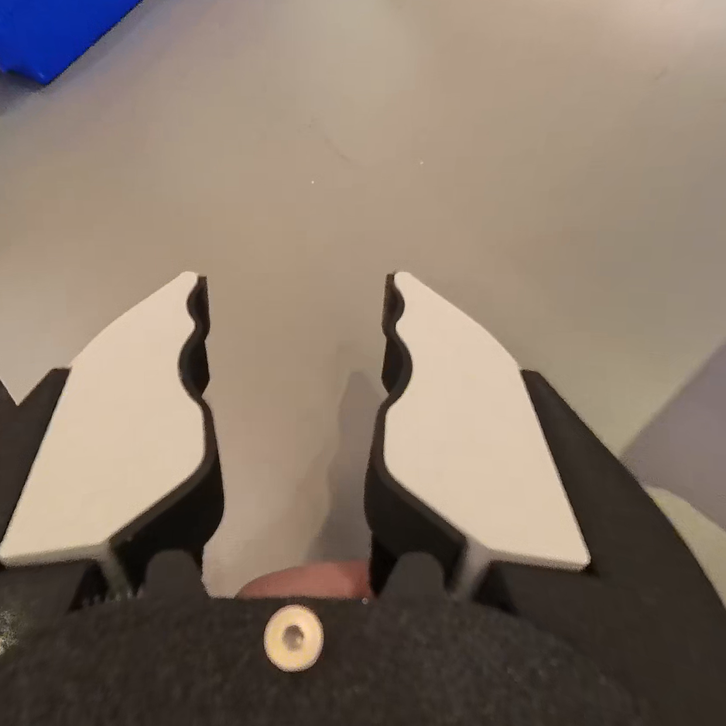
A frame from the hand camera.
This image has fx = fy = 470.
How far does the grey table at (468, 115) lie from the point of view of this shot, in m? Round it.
The depth is 0.23 m.
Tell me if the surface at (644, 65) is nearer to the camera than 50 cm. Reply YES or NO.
YES
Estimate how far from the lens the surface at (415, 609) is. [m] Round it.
That's 0.06 m.
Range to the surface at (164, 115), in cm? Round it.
Looks like 28 cm.
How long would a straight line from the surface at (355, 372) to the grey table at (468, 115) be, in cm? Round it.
14 cm
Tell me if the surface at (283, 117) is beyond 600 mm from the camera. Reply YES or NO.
NO
